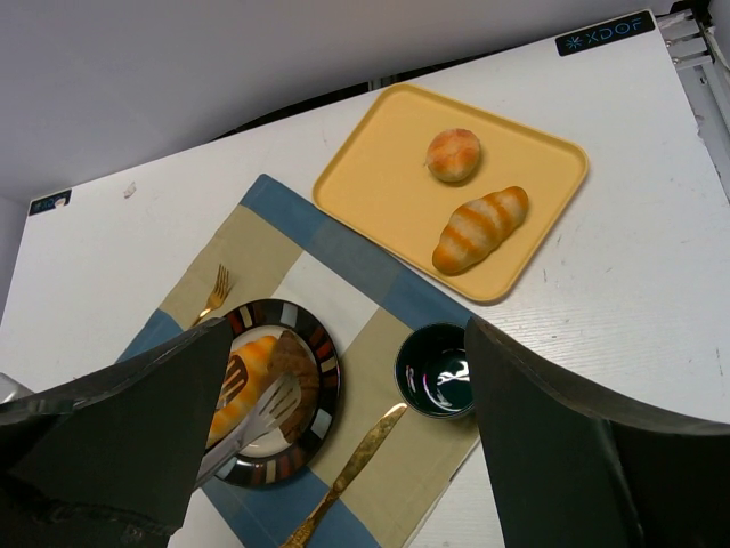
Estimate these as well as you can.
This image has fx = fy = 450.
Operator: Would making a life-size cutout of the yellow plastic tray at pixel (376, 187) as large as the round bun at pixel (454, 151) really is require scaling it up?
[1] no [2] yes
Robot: [1] no
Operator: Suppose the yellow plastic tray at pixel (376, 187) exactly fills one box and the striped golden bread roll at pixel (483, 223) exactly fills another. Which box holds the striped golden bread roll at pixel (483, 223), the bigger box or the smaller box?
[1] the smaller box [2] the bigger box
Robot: [1] the smaller box
